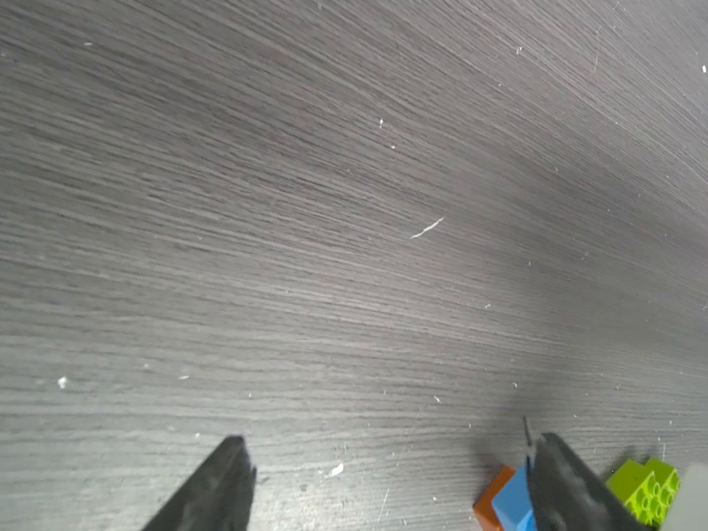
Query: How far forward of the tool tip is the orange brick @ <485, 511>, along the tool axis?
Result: 77 mm
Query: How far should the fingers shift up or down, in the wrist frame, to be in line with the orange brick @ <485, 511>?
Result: down 150 mm
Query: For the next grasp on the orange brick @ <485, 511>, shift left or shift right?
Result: right
